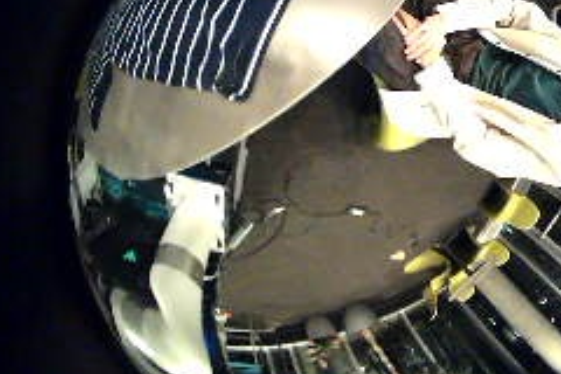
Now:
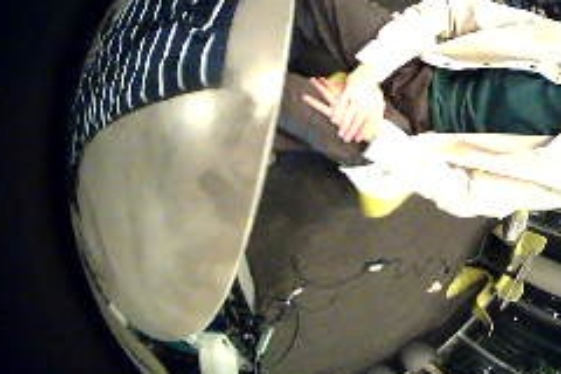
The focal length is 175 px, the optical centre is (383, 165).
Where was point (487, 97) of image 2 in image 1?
[518, 78]
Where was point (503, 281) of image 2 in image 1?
[459, 277]
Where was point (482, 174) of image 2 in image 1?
[497, 131]
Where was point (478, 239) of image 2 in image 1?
[451, 228]
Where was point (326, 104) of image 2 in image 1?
[404, 26]
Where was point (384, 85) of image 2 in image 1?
[447, 37]
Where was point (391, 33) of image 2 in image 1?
[466, 4]
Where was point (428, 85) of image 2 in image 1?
[477, 52]
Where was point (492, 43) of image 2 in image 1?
[535, 42]
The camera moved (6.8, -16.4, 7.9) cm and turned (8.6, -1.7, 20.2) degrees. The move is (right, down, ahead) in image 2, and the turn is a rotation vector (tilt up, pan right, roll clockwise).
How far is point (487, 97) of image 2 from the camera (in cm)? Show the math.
Match in image 1: (518, 78)
Lens distortion: too large to triangulate
Estimated depth ≈ 35.7 cm
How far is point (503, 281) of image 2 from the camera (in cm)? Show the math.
Match in image 1: (459, 277)
Lens distortion: too large to triangulate
Estimated depth ≈ 211.1 cm
